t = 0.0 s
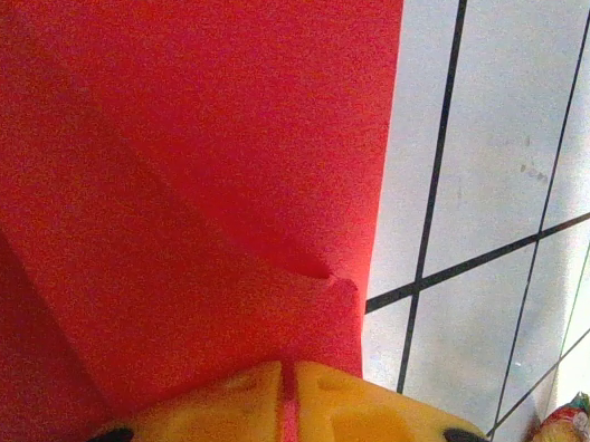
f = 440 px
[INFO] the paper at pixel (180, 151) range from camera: 7 cm
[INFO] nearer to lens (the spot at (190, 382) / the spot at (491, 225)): The spot at (190, 382)
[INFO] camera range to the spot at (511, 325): 20 cm
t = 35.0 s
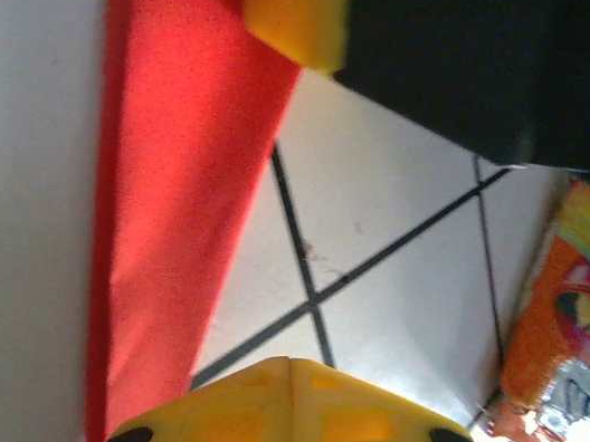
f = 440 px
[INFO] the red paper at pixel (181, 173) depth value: 10 cm
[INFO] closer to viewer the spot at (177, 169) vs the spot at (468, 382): The spot at (177, 169)
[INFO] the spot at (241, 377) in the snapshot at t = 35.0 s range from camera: 8 cm
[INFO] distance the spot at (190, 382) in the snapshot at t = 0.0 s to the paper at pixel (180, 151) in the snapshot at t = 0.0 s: 4 cm
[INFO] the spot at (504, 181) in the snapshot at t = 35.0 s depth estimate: 20 cm
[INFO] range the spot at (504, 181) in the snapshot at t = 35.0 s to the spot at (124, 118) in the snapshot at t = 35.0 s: 17 cm
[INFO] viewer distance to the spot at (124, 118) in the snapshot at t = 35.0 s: 9 cm
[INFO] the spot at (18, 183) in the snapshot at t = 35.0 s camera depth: 8 cm
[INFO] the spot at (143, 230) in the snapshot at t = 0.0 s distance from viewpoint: 6 cm
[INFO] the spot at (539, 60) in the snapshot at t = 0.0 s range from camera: 15 cm
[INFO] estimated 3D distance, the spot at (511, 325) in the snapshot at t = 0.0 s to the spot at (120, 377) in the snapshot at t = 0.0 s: 18 cm
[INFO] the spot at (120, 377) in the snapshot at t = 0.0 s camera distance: 7 cm
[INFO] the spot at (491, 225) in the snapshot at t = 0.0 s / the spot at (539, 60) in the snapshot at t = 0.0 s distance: 6 cm
